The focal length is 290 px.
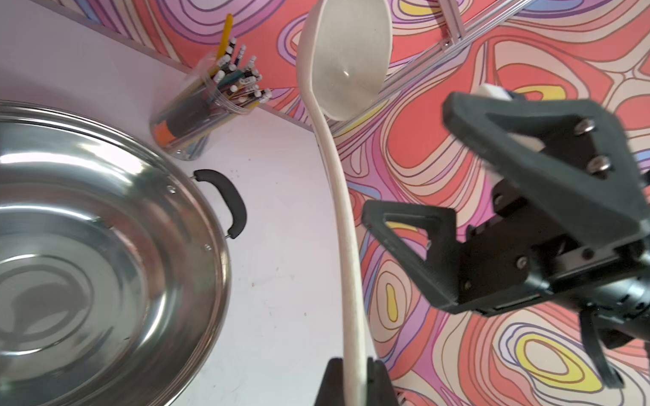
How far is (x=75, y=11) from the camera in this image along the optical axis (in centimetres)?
47.7

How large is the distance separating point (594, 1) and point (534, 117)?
73.0 cm

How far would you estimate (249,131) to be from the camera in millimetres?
655

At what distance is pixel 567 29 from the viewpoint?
0.574m

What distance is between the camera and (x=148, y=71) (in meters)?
0.512

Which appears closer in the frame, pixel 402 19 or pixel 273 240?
pixel 273 240

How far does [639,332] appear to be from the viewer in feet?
0.468

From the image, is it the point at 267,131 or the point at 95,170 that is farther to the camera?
the point at 267,131

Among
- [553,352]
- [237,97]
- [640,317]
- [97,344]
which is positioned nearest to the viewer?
[640,317]

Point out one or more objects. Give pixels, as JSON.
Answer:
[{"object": "spoon", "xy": [339, 171]}]

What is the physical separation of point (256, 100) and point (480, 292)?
37.4 cm

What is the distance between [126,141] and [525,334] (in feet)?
2.387

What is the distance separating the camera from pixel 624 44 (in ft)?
1.670

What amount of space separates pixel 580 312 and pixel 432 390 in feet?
2.072

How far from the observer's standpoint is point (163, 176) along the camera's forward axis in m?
0.342

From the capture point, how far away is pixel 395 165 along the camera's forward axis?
2.613 ft

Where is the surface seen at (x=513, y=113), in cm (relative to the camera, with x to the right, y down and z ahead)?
(8.3, -3.7, 11.8)

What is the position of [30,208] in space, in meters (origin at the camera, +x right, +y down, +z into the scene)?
(-0.294, 0.006, 0.328)
